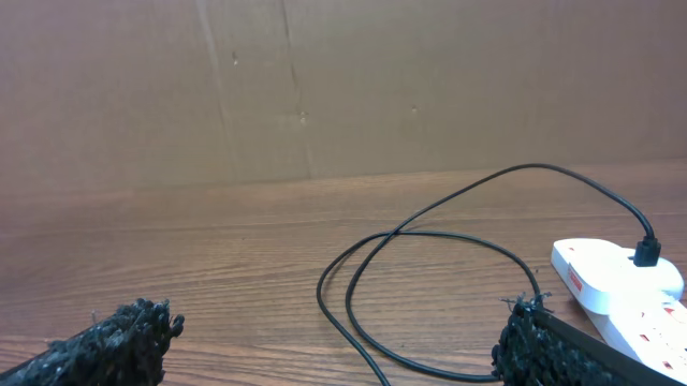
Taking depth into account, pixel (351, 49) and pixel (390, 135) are 15.6 cm apart.
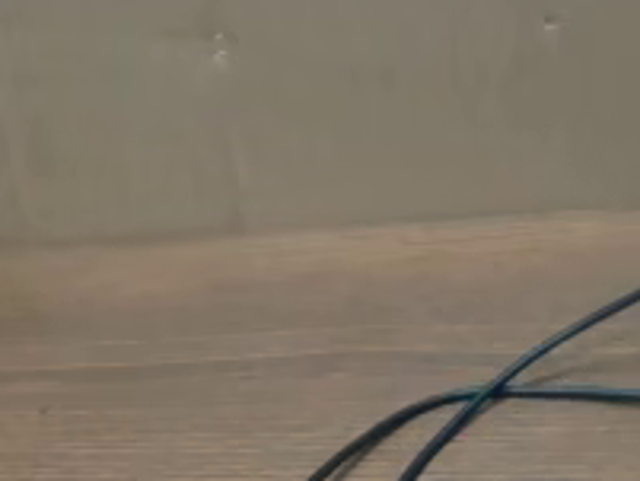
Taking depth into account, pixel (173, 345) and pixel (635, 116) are 29.4 cm apart.
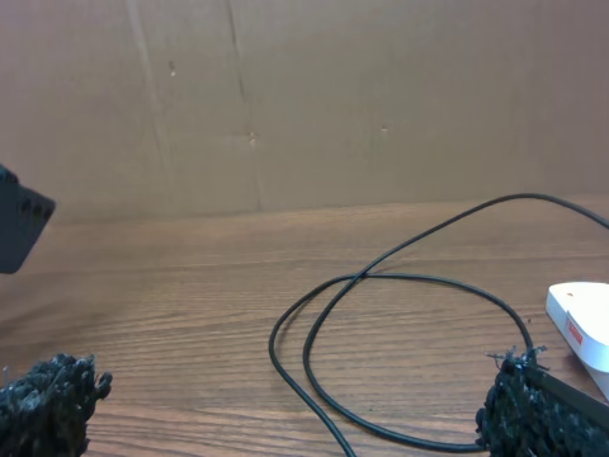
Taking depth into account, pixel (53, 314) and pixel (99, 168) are 28.5 cm apart.
